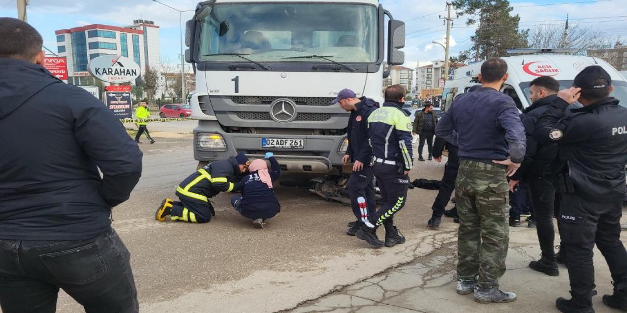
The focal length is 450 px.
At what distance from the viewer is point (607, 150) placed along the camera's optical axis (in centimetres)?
328

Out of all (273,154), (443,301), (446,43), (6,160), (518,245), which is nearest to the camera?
(6,160)

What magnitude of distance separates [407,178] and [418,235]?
1.05 meters

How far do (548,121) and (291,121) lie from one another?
3421mm

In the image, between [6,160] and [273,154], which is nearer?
[6,160]

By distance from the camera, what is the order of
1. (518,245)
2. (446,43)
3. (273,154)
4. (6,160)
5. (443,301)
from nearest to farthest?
(6,160), (443,301), (518,245), (273,154), (446,43)

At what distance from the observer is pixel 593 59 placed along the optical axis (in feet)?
27.4

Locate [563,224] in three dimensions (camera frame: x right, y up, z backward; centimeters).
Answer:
(190, -52, -340)

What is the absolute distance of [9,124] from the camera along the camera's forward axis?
74.3 inches

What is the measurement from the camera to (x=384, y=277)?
425 centimetres

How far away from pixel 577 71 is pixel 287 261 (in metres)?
6.59

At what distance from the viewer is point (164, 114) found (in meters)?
39.4

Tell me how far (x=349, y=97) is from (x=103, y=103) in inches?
142

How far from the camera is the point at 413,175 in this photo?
33.9ft

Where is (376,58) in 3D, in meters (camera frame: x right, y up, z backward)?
(0.88, 1.38, -6.30)

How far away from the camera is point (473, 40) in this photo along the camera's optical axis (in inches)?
1670

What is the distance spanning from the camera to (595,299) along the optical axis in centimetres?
372

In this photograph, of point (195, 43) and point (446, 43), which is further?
point (446, 43)

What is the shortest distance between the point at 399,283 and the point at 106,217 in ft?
9.15

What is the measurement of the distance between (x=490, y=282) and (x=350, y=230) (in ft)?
7.06

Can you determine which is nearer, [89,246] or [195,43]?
[89,246]

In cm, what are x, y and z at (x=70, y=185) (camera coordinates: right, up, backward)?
(-108, -13, -198)

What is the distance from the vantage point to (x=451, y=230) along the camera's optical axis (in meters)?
5.86
